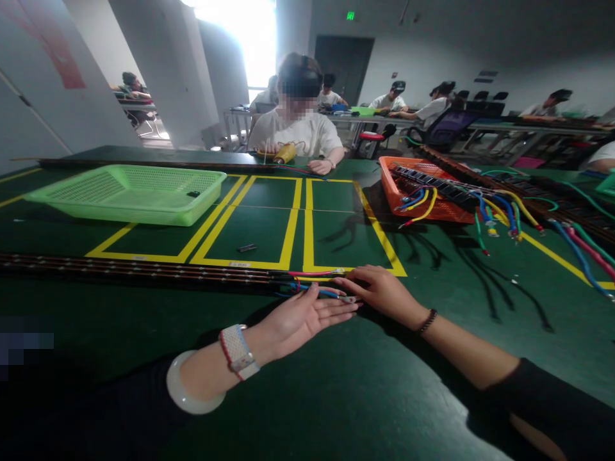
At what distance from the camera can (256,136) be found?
3.340ft

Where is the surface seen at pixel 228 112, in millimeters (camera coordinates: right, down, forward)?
(-948, -1859, 2323)

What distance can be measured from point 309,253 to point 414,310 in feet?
0.708

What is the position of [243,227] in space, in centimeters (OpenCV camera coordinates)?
(-15.8, -1.1, 48.4)

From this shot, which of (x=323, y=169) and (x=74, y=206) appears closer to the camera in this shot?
(x=74, y=206)

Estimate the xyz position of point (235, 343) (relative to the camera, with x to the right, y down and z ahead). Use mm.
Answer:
(-80, 167, 218)

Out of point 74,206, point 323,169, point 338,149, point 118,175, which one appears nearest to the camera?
point 74,206

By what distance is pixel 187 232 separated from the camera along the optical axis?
0.451 meters

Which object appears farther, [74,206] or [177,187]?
[177,187]

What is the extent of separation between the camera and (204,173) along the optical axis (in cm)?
57.2

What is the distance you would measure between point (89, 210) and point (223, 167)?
1.451ft

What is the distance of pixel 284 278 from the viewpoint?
320 millimetres

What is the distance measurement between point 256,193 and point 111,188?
1.345 ft

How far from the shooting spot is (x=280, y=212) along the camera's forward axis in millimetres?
554

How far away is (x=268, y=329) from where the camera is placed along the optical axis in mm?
234

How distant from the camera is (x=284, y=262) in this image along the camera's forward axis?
40.0cm

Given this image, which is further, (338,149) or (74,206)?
(338,149)

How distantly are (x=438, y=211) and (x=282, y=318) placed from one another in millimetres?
612

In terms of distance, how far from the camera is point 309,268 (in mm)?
388

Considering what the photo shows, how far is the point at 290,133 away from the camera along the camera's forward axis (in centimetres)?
101.9

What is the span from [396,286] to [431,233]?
0.995 ft

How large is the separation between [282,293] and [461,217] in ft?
1.933

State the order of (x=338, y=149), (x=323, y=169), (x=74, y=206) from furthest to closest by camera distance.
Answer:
(x=338, y=149) > (x=323, y=169) > (x=74, y=206)
